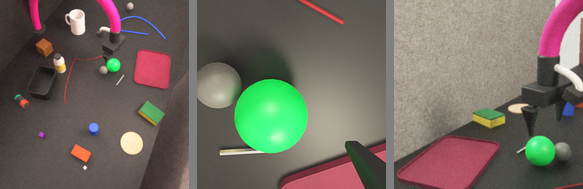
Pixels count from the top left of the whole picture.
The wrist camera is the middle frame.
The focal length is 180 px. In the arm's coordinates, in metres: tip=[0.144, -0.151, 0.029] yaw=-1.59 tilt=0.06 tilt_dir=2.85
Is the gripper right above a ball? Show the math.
Ball: at (271, 116)
Spot straight below the gripper: (268, 119)
Error right in the image ≈ 0.002 m
Error up in the image ≈ 0.003 m
Image right, in the arm's axes = (cos(yaw), sin(yaw)) = (cos(-1.59), sin(-1.59)) = (-0.019, -1.000)
Image up, in the arm's axes = (-sin(yaw), cos(yaw)) = (1.000, -0.019)
Move = error right * image right + error up * image up = 0.002 * (-0.019, -1.000) + 0.003 * (1.000, -0.019) = (0.003, -0.002) m
New position = tip + move = (0.144, -0.151) + (0.003, -0.002) = (0.147, -0.153) m
Distance to move = sqrt(0.003^2 + (-0.002)^2) = 0.004 m
Lined up (within 0.02 m)? 0.004 < 0.02, so yes
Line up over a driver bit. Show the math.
Driver bit: at (238, 151)
Spot straight below the gripper: (268, 119)
Error right in the image ≈ -0.045 m
Error up in the image ≈ -0.082 m
Image right, in the arm's axes = (cos(yaw), sin(yaw)) = (cos(-1.59), sin(-1.59)) = (-0.019, -1.000)
Image up, in the arm's axes = (-sin(yaw), cos(yaw)) = (1.000, -0.019)
Move = error right * image right + error up * image up = -0.045 * (-0.019, -1.000) + (-0.082) * (1.000, -0.019) = (-0.081, 0.047) m
New position = tip + move = (0.144, -0.151) + (-0.081, 0.047) = (0.063, -0.104) m
Distance to move = sqrt((-0.081)^2 + 0.047^2) = 0.094 m
Lined up already (within 0.02 m)? 0.094 >= 0.02, so no
